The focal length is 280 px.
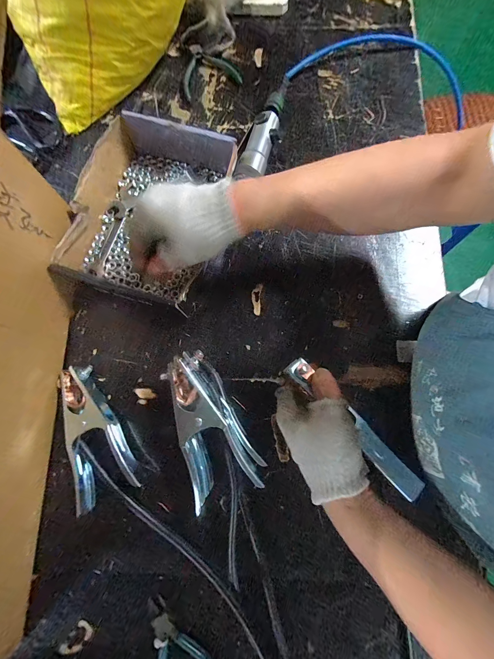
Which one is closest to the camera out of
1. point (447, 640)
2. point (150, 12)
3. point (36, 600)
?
point (447, 640)

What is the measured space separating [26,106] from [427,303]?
692mm

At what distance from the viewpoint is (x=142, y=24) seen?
38.2cm

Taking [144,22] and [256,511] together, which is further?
[144,22]

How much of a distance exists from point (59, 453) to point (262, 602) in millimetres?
295

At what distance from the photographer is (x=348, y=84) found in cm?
47.3

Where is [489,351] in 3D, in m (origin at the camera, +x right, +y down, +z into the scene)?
(0.207, 0.019, 0.236)

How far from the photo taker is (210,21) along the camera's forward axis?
465 mm

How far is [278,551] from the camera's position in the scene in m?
0.322

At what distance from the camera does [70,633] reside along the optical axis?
304mm

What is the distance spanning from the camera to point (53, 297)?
349 mm

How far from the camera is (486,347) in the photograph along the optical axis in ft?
0.785

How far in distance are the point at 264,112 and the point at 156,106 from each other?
7.56 inches

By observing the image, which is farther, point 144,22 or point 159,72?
point 159,72

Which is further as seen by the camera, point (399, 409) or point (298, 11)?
point (298, 11)

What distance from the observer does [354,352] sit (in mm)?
377

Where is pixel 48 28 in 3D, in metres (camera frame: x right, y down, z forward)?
(-0.267, -0.405, 0.372)

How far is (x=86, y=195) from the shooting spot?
375mm

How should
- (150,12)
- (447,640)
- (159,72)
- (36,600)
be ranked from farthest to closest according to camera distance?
1. (159,72)
2. (150,12)
3. (36,600)
4. (447,640)

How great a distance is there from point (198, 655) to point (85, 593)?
141 mm

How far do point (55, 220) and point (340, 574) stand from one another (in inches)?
21.95

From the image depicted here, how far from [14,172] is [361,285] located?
43.4 centimetres

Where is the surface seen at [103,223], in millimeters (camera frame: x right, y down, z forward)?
(-210, -155, 402)
